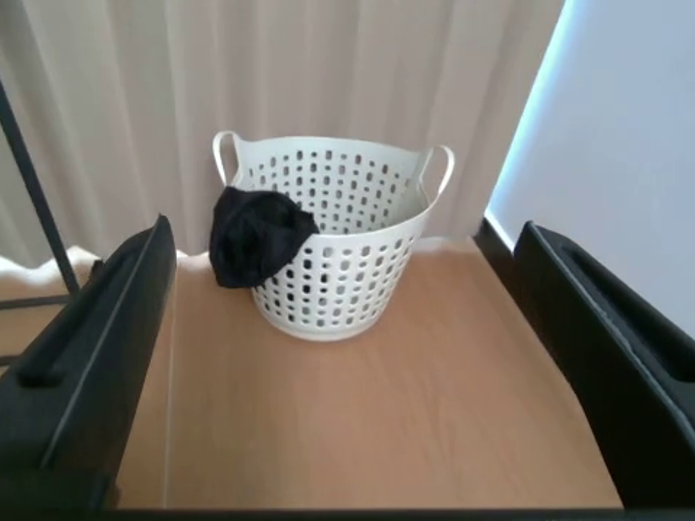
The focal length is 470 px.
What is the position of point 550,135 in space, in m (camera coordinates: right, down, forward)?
(0.440, -0.273, 1.062)

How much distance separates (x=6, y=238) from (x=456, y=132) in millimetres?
1070

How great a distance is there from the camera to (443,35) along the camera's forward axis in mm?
954

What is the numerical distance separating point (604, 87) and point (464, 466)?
748mm

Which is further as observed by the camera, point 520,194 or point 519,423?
point 520,194

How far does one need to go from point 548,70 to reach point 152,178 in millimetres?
905

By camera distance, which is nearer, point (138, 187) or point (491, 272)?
point (138, 187)

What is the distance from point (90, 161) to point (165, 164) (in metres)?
0.154

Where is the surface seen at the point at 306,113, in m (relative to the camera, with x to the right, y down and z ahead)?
(-0.093, -0.327, 1.049)

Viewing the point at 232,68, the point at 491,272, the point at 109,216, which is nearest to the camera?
the point at 232,68

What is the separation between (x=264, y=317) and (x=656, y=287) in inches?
29.60

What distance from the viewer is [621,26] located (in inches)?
34.13

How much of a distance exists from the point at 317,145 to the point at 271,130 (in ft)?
0.398

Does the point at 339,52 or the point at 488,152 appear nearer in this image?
the point at 339,52

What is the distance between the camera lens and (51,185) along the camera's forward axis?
1023 mm

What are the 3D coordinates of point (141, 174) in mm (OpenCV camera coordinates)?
(-481, -201, 1070)

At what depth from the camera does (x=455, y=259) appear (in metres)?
1.313

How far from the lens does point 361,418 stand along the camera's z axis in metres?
0.927

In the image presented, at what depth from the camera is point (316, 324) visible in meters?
0.993

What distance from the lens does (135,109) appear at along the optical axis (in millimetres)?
960

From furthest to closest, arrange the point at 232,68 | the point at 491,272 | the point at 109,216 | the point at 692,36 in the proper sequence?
the point at 491,272, the point at 109,216, the point at 232,68, the point at 692,36

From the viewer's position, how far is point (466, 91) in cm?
105.5

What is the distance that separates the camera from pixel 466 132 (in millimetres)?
1129
